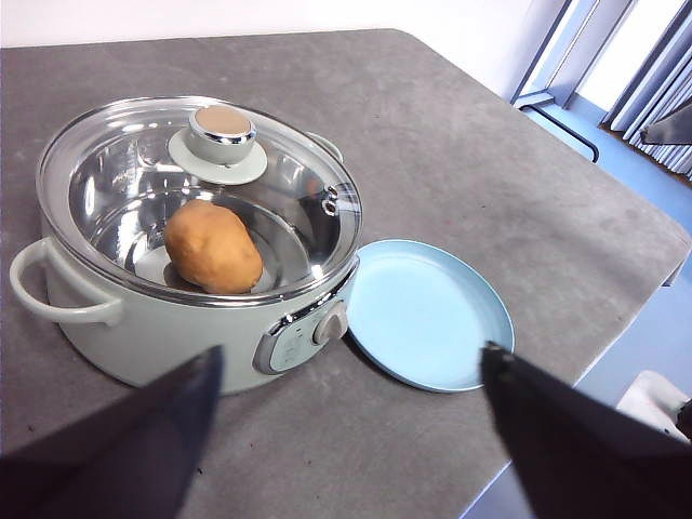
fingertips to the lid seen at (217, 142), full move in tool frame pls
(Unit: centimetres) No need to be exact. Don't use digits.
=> nine centimetres left, then three centimetres up, then twenty-three centimetres forward
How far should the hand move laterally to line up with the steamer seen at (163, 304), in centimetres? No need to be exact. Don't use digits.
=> twelve centimetres left
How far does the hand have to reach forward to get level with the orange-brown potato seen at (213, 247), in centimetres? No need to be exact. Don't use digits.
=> twenty-five centimetres
